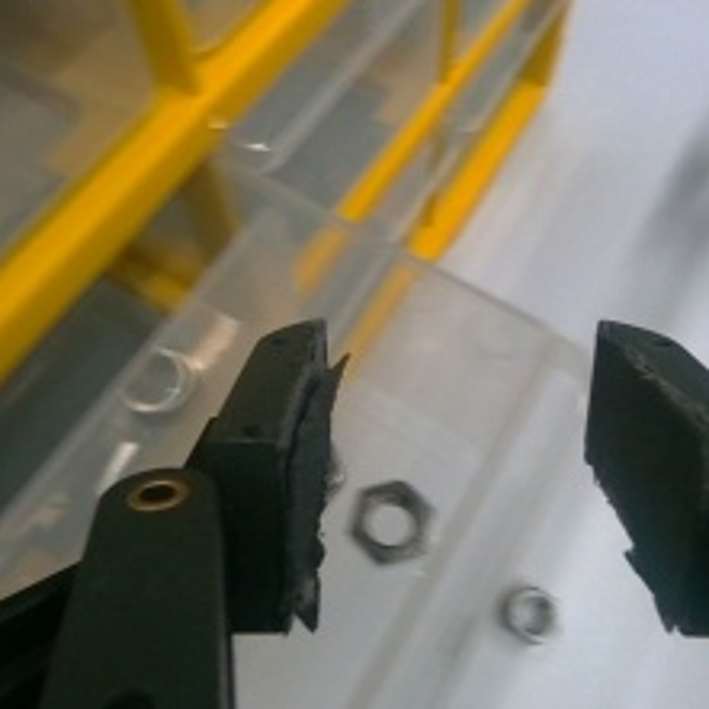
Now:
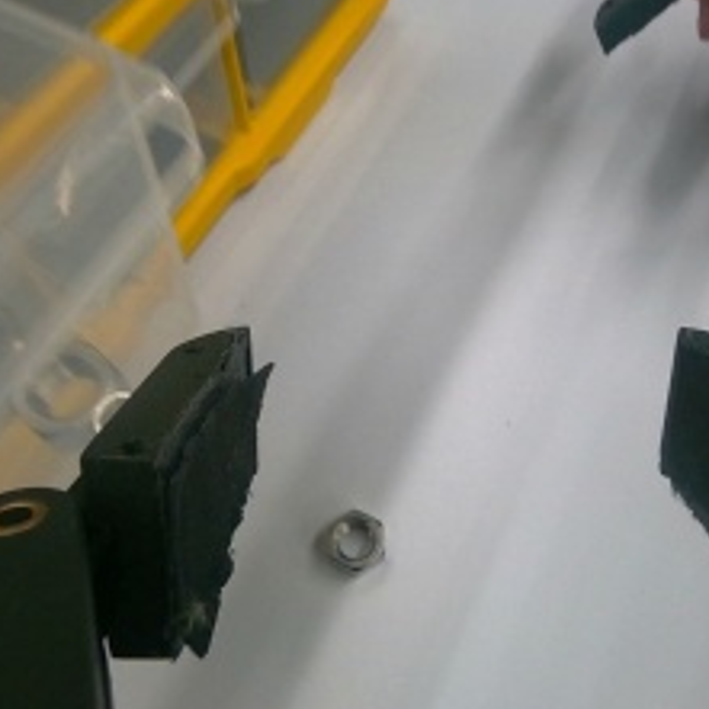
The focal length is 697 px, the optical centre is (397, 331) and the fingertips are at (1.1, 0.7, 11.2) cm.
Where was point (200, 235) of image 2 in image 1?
[382, 325]
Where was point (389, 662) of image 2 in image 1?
out of view
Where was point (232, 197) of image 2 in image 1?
[411, 285]
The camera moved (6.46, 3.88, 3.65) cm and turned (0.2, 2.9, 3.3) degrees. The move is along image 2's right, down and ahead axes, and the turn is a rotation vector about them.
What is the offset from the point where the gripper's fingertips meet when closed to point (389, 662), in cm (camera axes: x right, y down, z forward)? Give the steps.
In image 1: out of view, so can't triangulate
Estimated depth ≈ 24.4 cm
Right of the camera = (x − centre x) × depth / focal length = (389 − 397) × 24.4 / 697 = -0.3 cm
Down from the camera = (y − centre y) × depth / focal length = (662 − 331) × 24.4 / 697 = 11.6 cm
From the fingertips = (right, down, depth) − fingertips = (-0.3, 11.6, 24.4) − (1.1, 0.7, 11.2) = (-1.4, 10.9, 13.2) cm
Between the fingers? no
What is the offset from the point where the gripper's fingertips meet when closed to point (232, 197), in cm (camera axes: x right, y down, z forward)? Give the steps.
In image 1: (411, 285)
Lens distortion: small
Corrected for the turn = (411, 285) rotated by (-0.2, -2.9, -3.3) degrees = (373, 288)
Disparity in x = 373 − 232 = 141 px
Pixels from centre = 373 − 397 = -24 px
Depth = (focal length × move right − pixels from centre × move ahead) / disparity = (697 × 6.46 − (-24) × 3.65) / 141 = (4502.62 − (-87.6)) / 141 = 4590.22 / 141 = 32.6 cm
Right of the camera = (x − centre x) × depth / focal length = (232 − 397) × 32.6 / 697 = -7.7 cm
Down from the camera = (y − centre y) × depth / focal length = (197 − 331) × 32.6 / 697 = -6.3 cm
From the fingertips = (right, down, depth) − fingertips = (-7.7, -6.3, 32.6) − (1.1, 0.7, 11.2) = (-8.8, -7.0, 21.4) cm
Between the fingers? no
